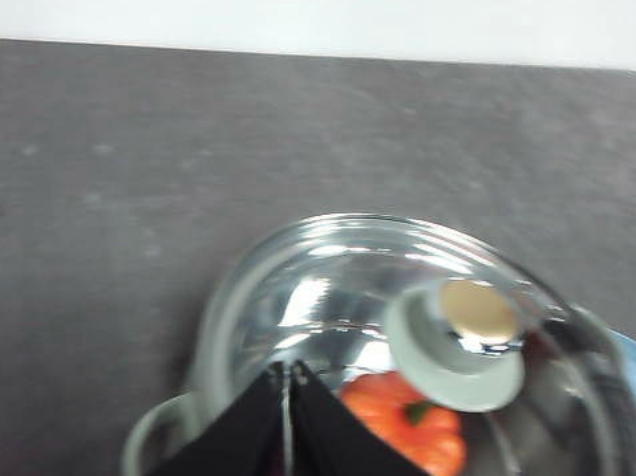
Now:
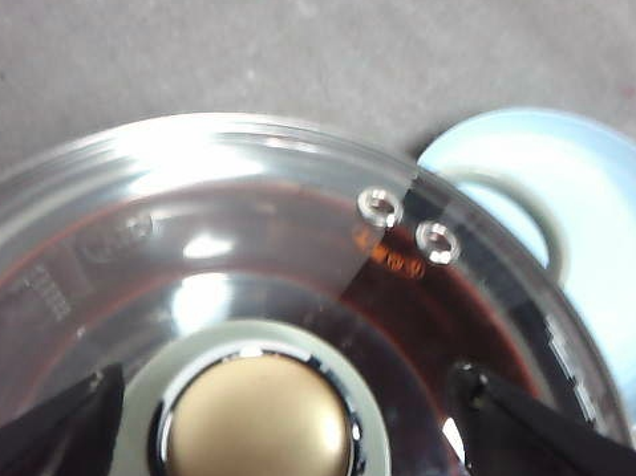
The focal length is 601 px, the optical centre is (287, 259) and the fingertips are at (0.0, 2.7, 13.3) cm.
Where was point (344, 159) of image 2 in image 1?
[507, 264]
